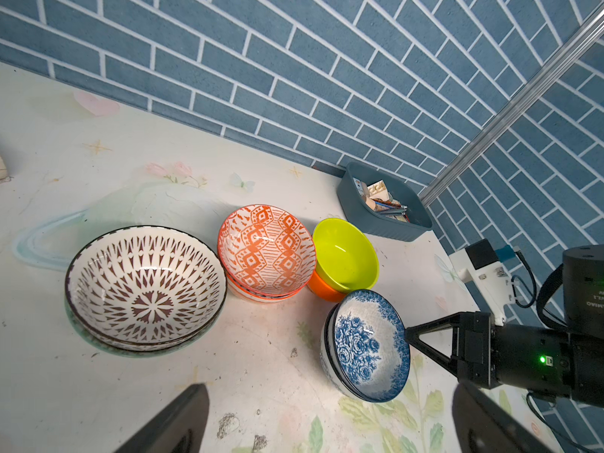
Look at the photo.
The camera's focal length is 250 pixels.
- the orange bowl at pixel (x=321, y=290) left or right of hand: left
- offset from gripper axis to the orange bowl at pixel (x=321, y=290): left: 10 millimeters and down: 128 millimeters
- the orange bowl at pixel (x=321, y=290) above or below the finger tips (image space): above
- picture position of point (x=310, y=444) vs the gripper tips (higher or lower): lower
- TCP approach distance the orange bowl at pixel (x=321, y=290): 224 millimeters
